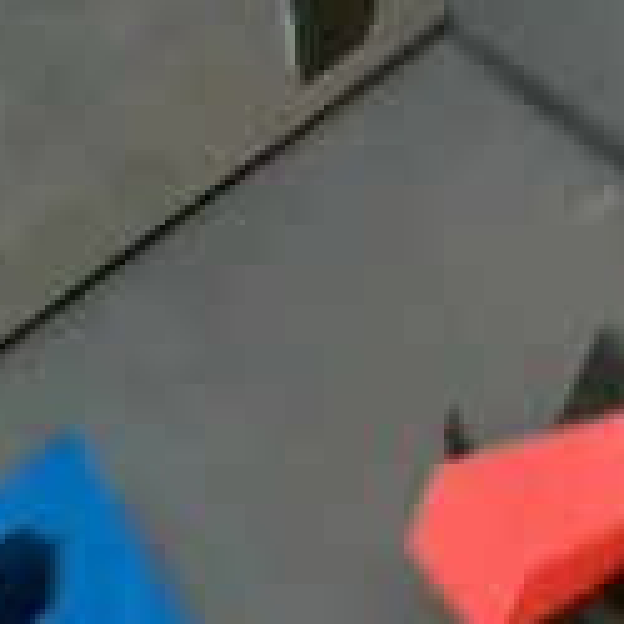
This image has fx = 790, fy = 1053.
What's the camera depth reading for the surface at (396, 182)?
50.5 centimeters
whats closer to the camera the surface at (242, 381) or the surface at (481, 62)
the surface at (242, 381)
I'd like the distance from the camera to the surface at (157, 541).
39.2 centimeters
How far does the camera sit from the surface at (87, 426)?
44.0 centimeters
Is the surface at (242, 7) further away from the camera than the surface at (466, 406)? Reply YES or NO.
YES
